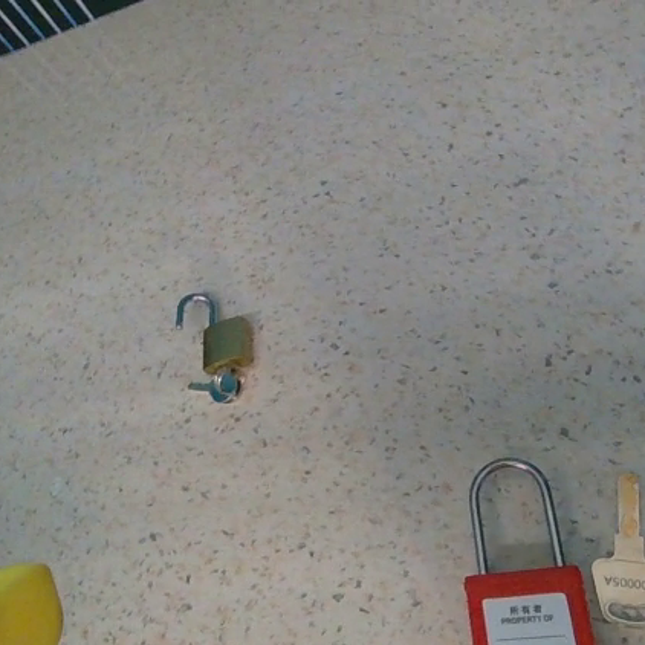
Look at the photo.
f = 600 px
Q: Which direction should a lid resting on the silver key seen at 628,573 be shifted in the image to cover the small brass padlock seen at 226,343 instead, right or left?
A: left
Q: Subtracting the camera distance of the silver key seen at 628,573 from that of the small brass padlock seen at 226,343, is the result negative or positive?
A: positive
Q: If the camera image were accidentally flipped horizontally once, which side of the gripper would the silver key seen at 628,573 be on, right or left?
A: left
